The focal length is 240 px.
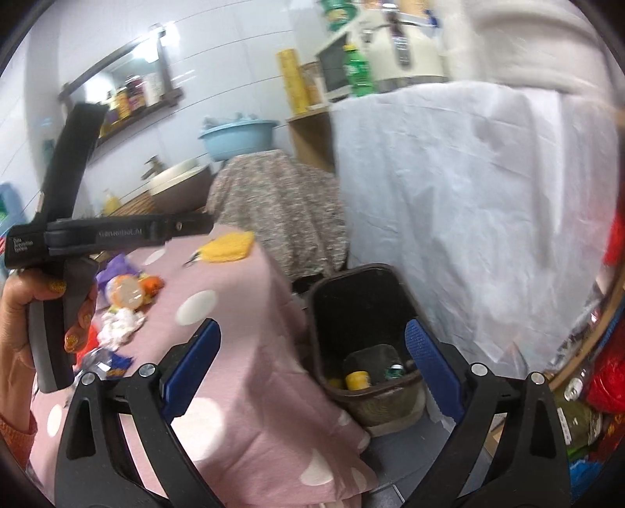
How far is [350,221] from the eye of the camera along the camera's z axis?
74.8cm

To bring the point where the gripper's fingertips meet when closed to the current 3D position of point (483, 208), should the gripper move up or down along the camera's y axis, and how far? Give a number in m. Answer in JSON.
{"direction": "up", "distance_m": 0.097}

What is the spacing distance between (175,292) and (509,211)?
1.698ft

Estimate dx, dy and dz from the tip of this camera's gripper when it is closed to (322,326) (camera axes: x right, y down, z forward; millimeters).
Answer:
(21, 147, 445)

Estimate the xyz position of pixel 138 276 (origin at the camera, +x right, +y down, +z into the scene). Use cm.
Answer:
(-39.9, 5.5, 43.9)

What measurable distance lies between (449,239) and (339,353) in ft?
1.542

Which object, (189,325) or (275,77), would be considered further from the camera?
(275,77)

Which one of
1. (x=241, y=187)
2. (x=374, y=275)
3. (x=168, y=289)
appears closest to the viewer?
(x=168, y=289)

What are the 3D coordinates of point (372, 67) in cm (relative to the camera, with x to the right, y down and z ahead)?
(13.2, -41.4, 41.2)

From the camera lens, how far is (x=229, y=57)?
915 mm

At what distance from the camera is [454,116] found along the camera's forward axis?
276 mm

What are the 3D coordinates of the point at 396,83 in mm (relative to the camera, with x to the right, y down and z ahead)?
(168, -340, 378)

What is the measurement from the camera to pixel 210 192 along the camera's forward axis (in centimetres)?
82.1

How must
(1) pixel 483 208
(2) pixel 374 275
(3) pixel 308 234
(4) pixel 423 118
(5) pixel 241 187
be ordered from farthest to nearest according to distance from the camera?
(3) pixel 308 234
(5) pixel 241 187
(2) pixel 374 275
(4) pixel 423 118
(1) pixel 483 208

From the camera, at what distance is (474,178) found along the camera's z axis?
27.5 centimetres

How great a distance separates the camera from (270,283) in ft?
1.052

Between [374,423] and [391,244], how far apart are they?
1.499ft

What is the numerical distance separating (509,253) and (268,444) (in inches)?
14.10

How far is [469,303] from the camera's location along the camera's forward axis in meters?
0.314

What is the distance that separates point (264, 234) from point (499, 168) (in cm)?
82.6

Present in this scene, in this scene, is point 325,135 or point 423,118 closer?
point 423,118

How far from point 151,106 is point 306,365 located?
130.8 cm

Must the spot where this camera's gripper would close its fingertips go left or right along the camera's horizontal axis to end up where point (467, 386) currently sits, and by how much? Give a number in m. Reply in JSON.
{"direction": "right", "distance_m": 0.051}

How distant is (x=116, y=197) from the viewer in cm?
100.9

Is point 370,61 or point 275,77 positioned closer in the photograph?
point 370,61

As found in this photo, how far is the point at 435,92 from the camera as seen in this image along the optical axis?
294 mm

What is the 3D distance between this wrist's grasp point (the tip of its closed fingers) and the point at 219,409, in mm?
142
